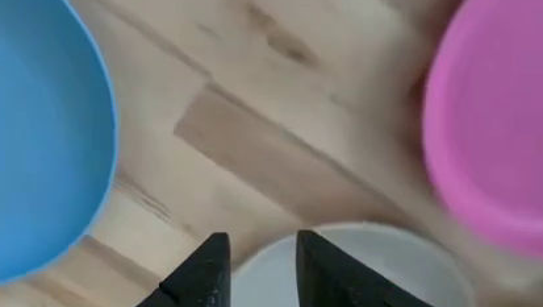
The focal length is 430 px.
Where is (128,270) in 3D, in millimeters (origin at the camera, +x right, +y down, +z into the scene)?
(-99, 80, 279)

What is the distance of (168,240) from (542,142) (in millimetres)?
245

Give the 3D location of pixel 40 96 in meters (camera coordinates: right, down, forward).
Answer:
(-0.135, -0.033, 0.235)

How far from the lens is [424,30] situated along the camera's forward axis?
0.860 feet

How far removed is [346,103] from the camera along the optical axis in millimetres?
268

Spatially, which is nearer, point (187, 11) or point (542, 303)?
point (187, 11)

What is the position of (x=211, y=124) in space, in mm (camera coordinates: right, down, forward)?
(-38, -18, 260)

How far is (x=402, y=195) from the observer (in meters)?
0.289

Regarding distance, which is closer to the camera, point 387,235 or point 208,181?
point 208,181

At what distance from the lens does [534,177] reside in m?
0.290

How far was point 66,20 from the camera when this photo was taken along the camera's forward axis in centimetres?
21.0

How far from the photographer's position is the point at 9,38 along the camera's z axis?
8.83 inches

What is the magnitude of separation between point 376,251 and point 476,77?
125 millimetres

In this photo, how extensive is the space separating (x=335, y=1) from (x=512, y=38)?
105mm

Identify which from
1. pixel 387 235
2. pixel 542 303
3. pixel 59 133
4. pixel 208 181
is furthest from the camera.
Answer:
pixel 542 303

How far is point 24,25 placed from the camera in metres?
0.222

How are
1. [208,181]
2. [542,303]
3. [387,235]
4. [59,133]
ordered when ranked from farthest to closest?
[542,303]
[387,235]
[208,181]
[59,133]

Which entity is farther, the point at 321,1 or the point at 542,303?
the point at 542,303

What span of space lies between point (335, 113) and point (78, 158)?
0.159 meters

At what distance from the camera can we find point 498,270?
31.4cm

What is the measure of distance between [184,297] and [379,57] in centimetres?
22.4

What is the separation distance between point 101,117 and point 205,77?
6.5 centimetres

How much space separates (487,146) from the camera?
281mm
